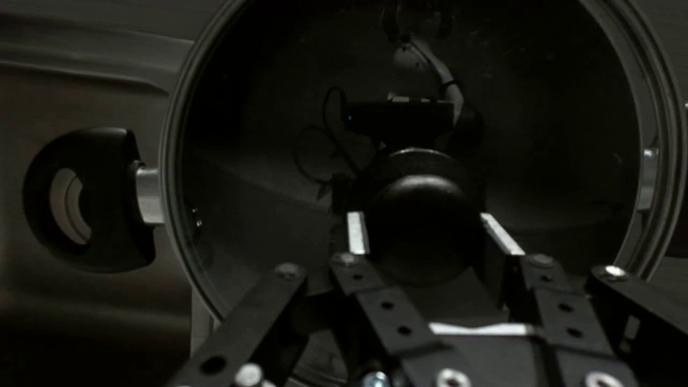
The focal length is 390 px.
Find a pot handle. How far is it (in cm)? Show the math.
Position in the image: (97, 151)
Opposite edges: (74, 132), (96, 272)
Size in the image = sqrt((96 - 74)**2 + (272 - 132)**2) = 142 px
True size ~ 7.8 cm
Distance from the camera = focal length * true size / size in the image = 390 * 7.8 / 142 = 21.4 cm
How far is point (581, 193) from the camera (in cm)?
22.2
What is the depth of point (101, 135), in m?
0.21
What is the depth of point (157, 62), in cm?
29.5
